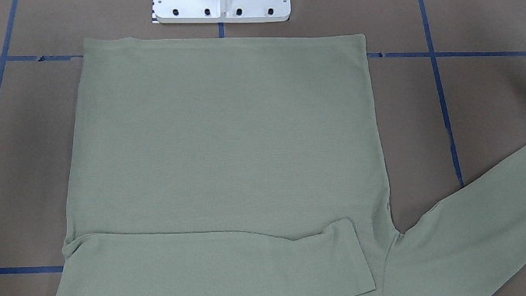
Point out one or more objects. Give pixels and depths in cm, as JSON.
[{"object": "green long-sleeve shirt", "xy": [239, 262], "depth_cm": 83.3}]
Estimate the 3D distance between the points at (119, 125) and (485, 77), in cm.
67.7
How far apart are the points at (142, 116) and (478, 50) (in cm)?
64.9
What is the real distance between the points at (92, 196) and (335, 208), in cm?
39.5
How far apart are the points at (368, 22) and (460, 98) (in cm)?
23.6
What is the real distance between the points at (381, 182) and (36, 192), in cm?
56.7
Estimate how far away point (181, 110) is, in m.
0.95
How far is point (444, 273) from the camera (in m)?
0.84
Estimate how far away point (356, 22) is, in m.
1.05
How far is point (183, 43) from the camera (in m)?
1.01
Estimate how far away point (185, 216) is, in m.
0.86
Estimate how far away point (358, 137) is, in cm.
93.5
